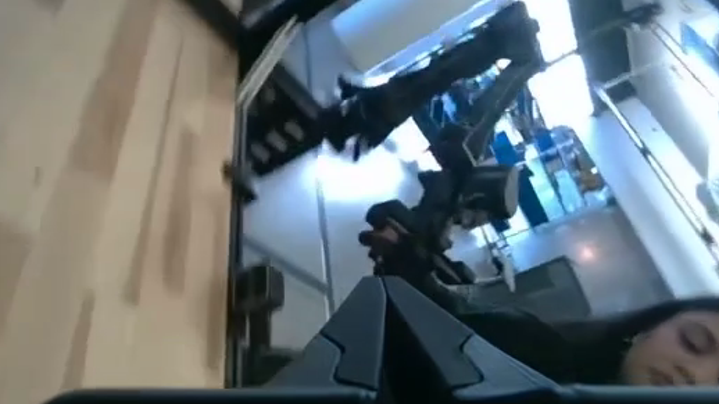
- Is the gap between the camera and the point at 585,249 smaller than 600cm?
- yes
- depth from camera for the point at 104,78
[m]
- about 0.448m
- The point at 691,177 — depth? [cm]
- about 393.2cm
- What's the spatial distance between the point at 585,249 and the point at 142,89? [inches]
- about 155.3in
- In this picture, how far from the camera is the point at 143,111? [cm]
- about 47.4cm
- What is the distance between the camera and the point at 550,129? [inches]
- about 157.5in
